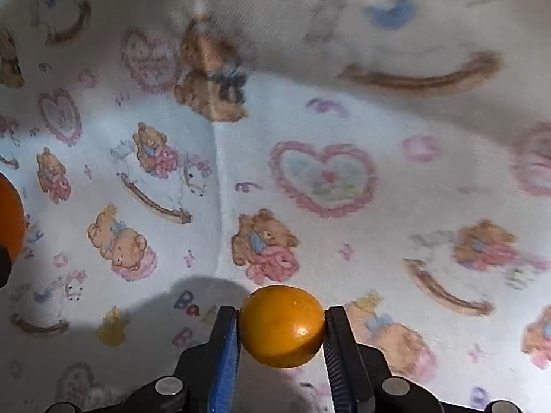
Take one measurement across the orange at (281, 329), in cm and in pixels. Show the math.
Physical size ≈ 2.7 cm
Edges: (281, 285), (281, 368)
Size in the image = 368 − 285 = 83 px
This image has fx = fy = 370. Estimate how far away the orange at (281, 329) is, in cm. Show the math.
Distance = focal length × physical size ÷ size in the image = 370 × 2.7 ÷ 83 = 12.0 cm
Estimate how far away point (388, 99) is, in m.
0.091
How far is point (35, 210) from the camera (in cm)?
19.3
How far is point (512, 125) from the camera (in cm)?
7.9
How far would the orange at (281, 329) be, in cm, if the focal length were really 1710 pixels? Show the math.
Distance = focal length × physical size ÷ size in the image = 1710 × 2.7 ÷ 83 = 55.6 cm
